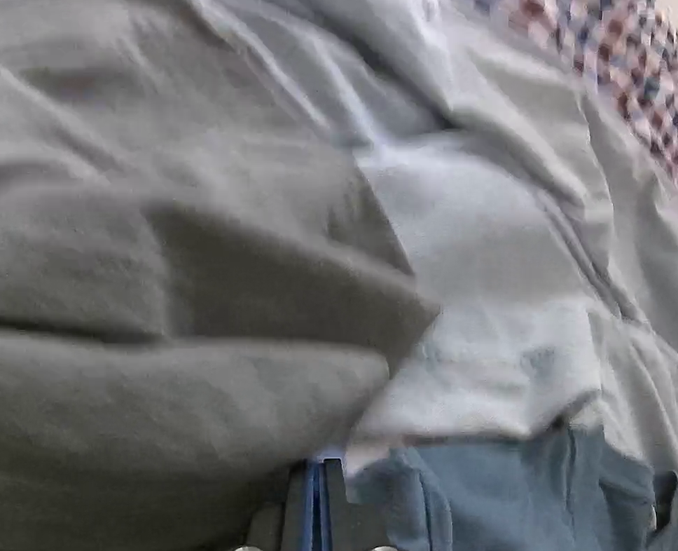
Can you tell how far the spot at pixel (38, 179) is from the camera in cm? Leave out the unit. 7.8
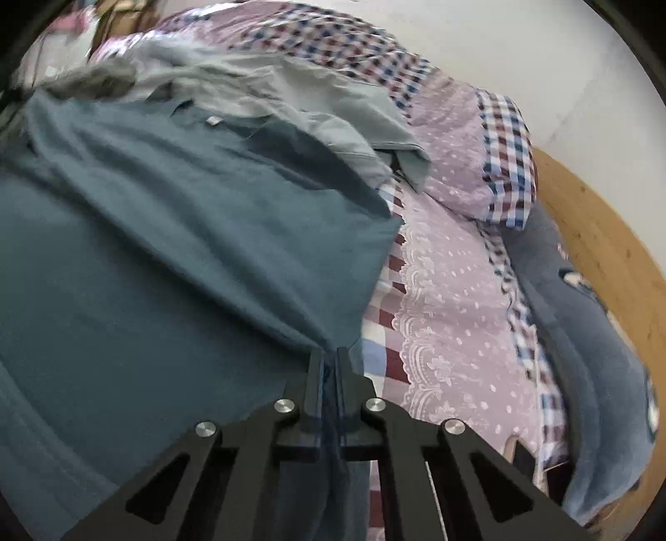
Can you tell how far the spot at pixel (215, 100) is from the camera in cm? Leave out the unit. 30.8
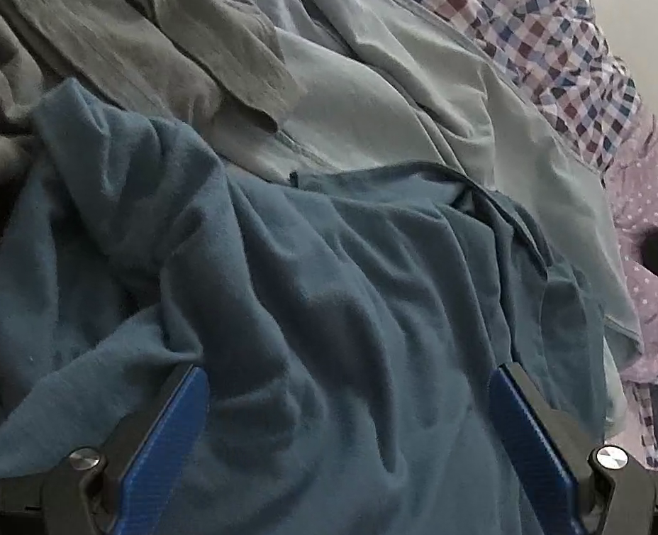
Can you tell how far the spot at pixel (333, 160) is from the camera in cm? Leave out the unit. 30.1
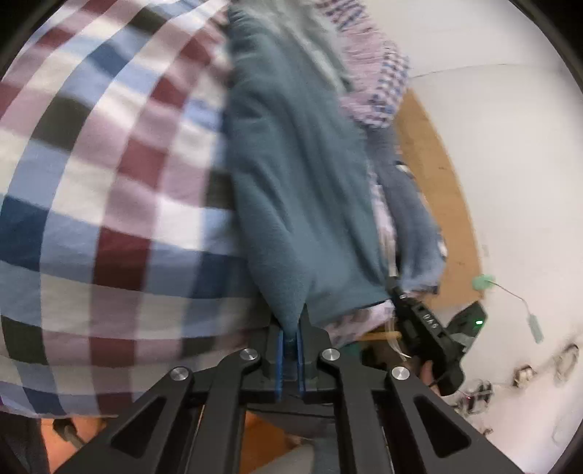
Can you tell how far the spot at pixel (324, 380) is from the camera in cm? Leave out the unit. 7.1
